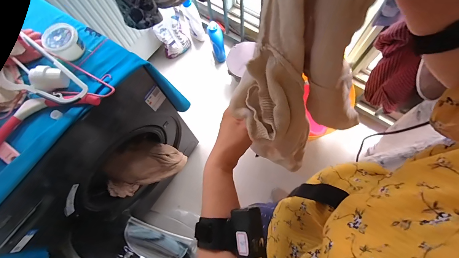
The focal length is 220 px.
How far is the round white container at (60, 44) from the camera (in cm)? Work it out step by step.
Edge pixels: (41, 43), (83, 43)
Real size: about 11.1 cm
Apparent size = 83 - 41 = 42 px
Depth = focal length * real size / apparent size = 220 * 11.1 / 42 = 58.1 cm
